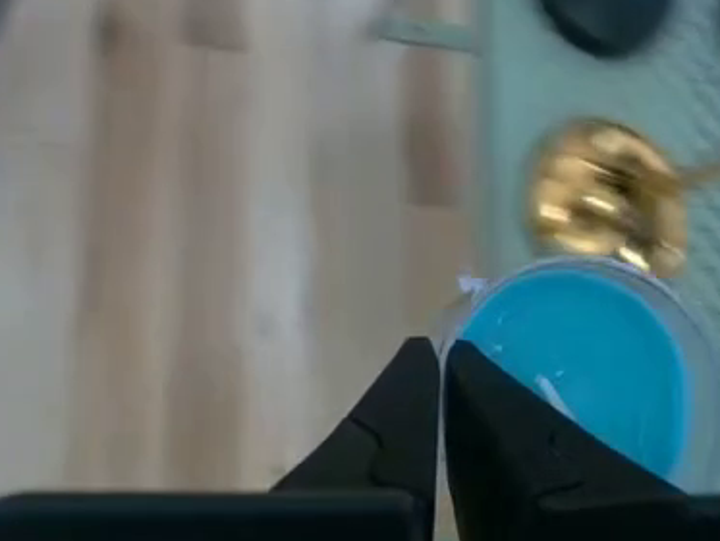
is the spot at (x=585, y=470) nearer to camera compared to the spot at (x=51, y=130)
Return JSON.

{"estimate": true}

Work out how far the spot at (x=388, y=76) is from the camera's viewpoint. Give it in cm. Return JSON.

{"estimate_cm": 37.7}

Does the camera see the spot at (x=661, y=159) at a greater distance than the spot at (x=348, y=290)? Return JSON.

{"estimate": false}

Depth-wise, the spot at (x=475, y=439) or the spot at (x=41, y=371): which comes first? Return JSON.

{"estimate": "spot at (x=475, y=439)"}

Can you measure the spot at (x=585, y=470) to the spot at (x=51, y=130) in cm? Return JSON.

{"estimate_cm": 32.6}

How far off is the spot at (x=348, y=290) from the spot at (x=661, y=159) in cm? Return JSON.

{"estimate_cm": 17.8}

